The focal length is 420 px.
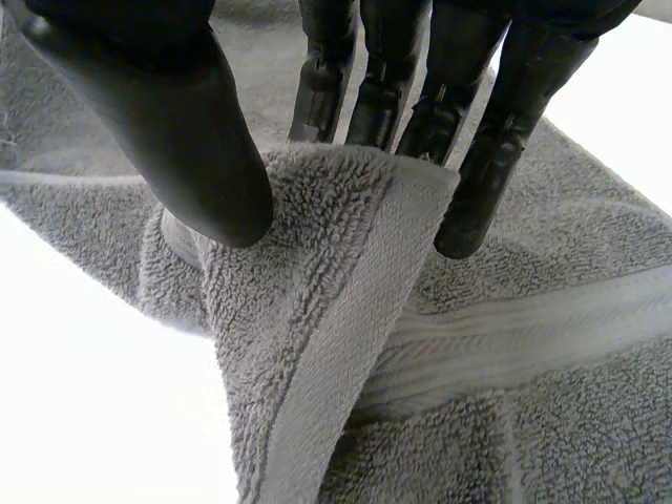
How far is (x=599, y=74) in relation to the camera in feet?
1.391

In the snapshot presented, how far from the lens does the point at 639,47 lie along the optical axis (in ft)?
1.495

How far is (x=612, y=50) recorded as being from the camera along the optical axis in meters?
0.455
